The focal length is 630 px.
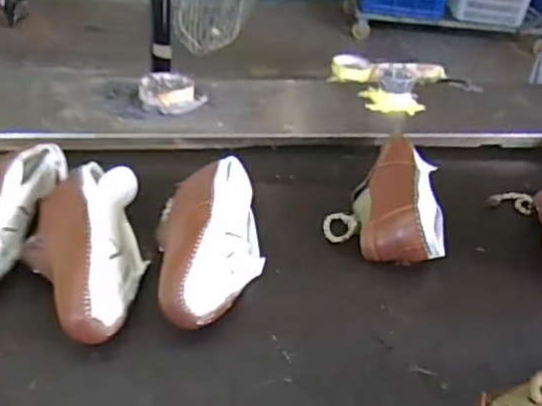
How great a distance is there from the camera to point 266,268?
71.3 cm

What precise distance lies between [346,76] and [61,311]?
91.7cm

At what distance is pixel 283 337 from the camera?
0.625 metres

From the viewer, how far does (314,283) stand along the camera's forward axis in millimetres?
696

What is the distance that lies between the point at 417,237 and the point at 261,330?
21.3cm

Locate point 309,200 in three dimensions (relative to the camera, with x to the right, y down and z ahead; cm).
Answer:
(5.2, -0.3, 85.1)

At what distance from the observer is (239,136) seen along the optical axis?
36.60 inches

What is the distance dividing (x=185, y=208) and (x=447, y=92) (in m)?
0.672

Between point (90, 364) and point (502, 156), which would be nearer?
point (90, 364)

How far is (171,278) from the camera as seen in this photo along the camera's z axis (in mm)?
600

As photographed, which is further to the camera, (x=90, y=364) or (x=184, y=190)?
(x=184, y=190)

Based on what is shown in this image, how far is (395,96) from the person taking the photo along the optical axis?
103.7 cm

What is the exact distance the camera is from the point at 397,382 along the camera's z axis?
0.592m

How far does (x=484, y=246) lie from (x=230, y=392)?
0.406m

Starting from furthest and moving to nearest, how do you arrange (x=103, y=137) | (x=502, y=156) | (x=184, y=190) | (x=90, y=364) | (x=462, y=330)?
(x=502, y=156) → (x=103, y=137) → (x=184, y=190) → (x=462, y=330) → (x=90, y=364)

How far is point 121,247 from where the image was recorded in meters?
0.668

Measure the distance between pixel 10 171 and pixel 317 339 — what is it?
0.370 meters

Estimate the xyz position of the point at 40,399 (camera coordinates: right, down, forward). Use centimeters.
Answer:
(-19.6, 16.7, 53.7)

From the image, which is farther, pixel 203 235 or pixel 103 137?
pixel 103 137

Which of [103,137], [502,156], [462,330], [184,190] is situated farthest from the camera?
[502,156]

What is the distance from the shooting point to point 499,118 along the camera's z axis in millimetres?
1047

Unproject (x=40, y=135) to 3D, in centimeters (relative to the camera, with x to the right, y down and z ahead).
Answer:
(-31.9, -9.3, 86.8)

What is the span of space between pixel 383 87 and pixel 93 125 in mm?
473
